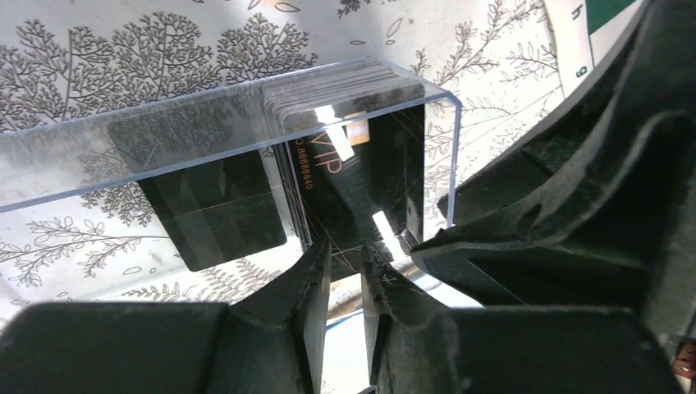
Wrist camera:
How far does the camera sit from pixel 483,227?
I'd estimate 0.099 m.
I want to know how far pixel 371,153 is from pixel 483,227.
Around 0.054 m.
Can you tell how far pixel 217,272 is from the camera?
It's 0.199 m away.
